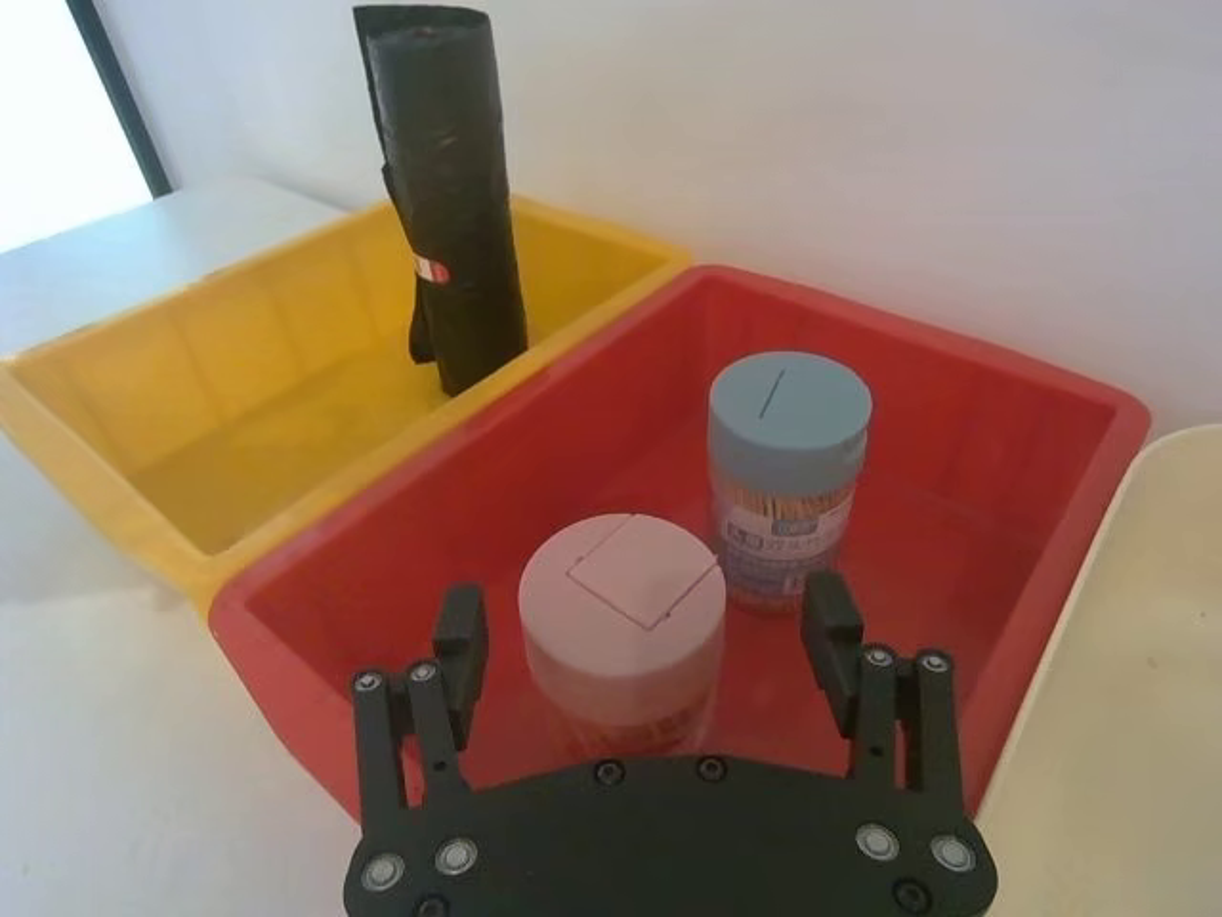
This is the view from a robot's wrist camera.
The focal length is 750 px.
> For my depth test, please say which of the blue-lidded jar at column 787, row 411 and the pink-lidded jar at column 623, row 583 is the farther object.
the blue-lidded jar
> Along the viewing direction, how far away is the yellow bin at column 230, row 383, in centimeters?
approx. 36.5 centimeters
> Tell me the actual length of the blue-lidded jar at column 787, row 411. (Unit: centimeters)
approx. 8.2 centimeters
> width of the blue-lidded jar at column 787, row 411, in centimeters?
approx. 4.4 centimeters
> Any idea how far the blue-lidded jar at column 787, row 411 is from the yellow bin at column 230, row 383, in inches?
approx. 11.0 inches
